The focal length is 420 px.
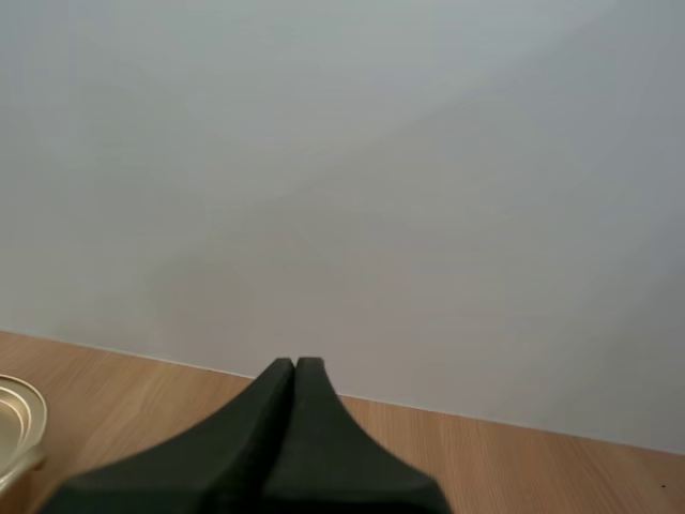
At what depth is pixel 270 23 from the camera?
0.358m

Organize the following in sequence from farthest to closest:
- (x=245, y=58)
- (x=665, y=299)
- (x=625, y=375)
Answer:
(x=625, y=375) → (x=665, y=299) → (x=245, y=58)

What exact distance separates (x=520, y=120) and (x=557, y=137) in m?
0.037

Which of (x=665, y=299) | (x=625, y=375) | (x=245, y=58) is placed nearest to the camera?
(x=245, y=58)

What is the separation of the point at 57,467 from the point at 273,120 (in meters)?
0.369

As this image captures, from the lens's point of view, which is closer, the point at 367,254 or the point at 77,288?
the point at 367,254

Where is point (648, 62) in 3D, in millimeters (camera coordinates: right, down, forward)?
(254, -167, 345)

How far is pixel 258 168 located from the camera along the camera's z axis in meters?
0.410

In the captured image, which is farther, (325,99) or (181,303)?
(181,303)

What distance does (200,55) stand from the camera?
0.373 meters

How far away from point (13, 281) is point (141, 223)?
0.196 m

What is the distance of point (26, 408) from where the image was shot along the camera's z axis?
0.335 meters

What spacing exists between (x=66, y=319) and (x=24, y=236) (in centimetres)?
11.1

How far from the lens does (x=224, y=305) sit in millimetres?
476

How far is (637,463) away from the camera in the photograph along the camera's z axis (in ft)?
1.539

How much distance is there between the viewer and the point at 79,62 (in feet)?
1.265

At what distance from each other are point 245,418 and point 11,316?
0.594m

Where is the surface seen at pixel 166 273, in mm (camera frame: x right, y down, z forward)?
(-202, 14, 467)

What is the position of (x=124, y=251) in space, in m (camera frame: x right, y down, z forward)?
(-0.247, -0.011, 0.461)

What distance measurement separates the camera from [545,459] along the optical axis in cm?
45.5

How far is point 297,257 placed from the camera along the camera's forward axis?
0.443 m

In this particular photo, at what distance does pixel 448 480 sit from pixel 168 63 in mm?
484
